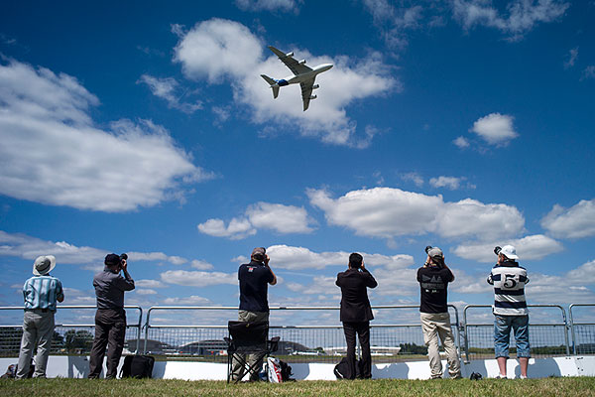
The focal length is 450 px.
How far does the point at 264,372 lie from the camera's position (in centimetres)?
778

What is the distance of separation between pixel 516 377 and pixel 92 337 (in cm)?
830

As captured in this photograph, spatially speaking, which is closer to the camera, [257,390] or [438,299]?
[257,390]

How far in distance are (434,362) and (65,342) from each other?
24.3 feet

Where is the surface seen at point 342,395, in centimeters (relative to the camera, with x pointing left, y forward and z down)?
(-52, 523, 227)

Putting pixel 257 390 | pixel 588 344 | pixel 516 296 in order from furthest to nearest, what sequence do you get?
pixel 588 344, pixel 516 296, pixel 257 390

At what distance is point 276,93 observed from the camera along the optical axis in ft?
98.6

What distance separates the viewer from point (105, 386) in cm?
624

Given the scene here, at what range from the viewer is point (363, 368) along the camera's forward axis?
25.8ft

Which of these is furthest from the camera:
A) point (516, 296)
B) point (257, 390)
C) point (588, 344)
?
point (588, 344)

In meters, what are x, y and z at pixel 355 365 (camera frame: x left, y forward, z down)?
(-1.00, 7.83, 2.88)

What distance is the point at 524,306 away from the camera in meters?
7.64

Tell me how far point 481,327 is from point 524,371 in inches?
64.4

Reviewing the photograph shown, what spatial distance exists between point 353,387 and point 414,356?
123 inches

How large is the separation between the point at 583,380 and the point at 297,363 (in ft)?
15.1

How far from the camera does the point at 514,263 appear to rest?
7.82 m

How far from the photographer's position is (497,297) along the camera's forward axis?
7793mm

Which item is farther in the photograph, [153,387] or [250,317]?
[250,317]

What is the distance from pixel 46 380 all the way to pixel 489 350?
798cm

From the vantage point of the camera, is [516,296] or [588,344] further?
[588,344]

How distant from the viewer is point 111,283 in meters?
8.02

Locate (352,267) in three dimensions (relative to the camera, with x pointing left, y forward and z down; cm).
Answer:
(-98, 811, 123)

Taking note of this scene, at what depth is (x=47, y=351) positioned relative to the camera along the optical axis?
7895 millimetres
